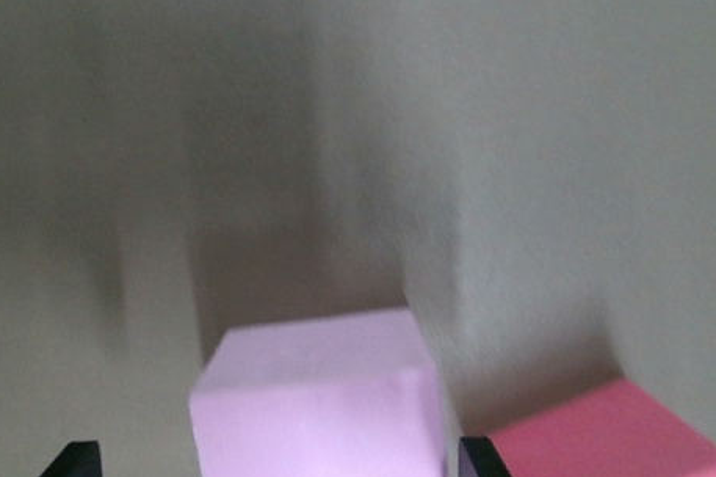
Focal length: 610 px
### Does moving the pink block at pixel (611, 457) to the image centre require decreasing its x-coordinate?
Yes

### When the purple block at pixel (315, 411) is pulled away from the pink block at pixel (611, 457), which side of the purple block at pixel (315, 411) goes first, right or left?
Left

